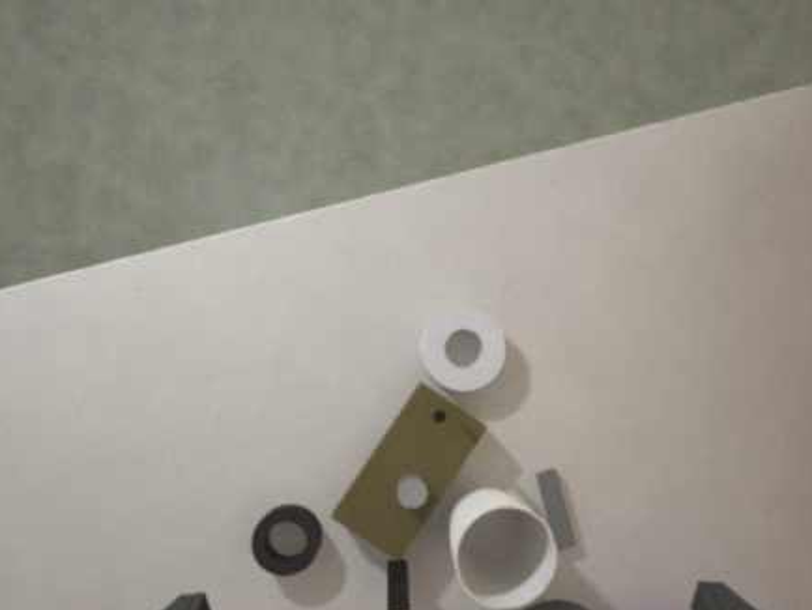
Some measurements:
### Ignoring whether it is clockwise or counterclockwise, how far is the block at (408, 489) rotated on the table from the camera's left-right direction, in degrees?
56 degrees

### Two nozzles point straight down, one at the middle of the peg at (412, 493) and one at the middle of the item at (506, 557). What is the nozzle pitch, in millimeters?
74 millimetres

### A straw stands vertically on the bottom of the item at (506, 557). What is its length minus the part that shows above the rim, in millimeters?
89 millimetres

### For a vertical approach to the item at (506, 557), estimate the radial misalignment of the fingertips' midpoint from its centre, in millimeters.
103 millimetres

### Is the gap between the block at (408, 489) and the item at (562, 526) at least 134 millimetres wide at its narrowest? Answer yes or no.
no

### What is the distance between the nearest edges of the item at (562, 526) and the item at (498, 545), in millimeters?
22 millimetres

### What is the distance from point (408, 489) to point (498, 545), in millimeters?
105 millimetres

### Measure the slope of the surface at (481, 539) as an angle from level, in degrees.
0 degrees

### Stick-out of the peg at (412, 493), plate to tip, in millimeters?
21 millimetres

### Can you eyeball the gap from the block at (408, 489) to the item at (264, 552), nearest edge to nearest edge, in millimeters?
14 millimetres

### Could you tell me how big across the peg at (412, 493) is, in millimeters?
23 millimetres

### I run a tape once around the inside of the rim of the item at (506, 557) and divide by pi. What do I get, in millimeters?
69 millimetres

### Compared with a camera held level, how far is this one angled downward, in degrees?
83 degrees

